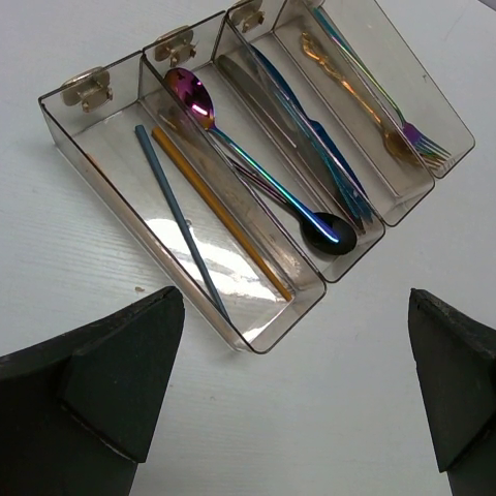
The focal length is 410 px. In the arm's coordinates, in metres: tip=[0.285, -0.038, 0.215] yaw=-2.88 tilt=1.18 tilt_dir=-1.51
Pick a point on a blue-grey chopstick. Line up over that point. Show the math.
Blue-grey chopstick: pixel (141, 131)
Going straight down, the gripper lands at: (193, 329)
Gap right in the picture: about -0.057 m
Gap up in the picture: about 0.160 m
Picture right, in the arm's axes = (cos(yaw), sin(yaw)) = (cos(-2.88), sin(-2.88)) = (-0.966, -0.259)
Picture up, in the arm's axes = (-sin(yaw), cos(yaw)) = (0.259, -0.966)
Move = gap right * picture right + gap up * picture up = -0.057 * (-0.966, -0.259) + 0.160 * (0.259, -0.966) = (0.097, -0.140) m
Goal = tip + move = (0.285, -0.038) + (0.097, -0.140) = (0.382, -0.178) m
Distance to move = sqrt(0.097^2 + (-0.140)^2) = 0.170 m
Lined up to begin with (within 0.02 m)? 0.170 >= 0.02, so no
